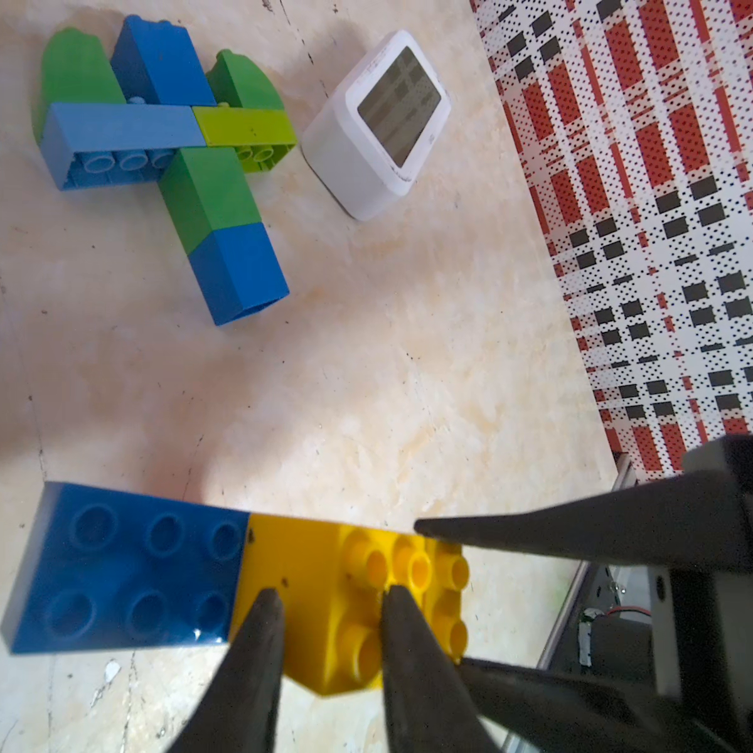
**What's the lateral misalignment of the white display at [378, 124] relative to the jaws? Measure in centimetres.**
3.3 right

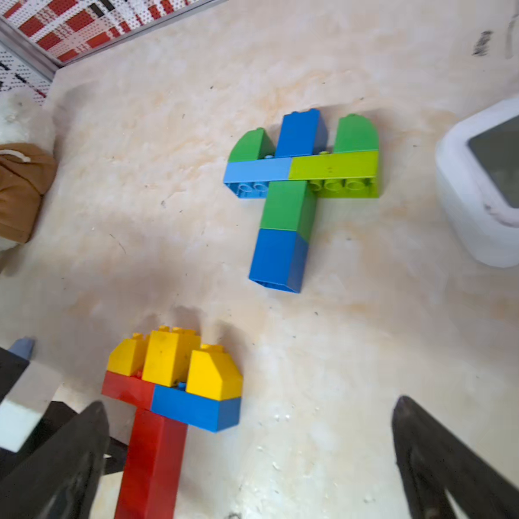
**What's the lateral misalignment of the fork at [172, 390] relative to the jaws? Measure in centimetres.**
5.7 left

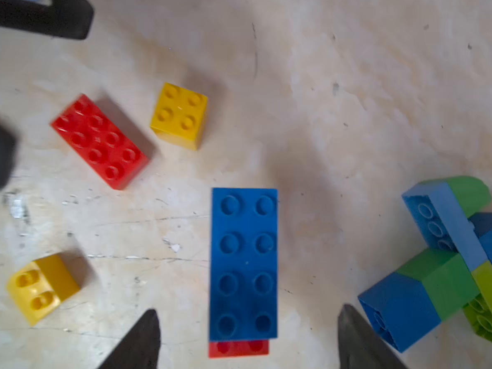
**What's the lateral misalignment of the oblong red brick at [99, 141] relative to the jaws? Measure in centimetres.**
10.5 left

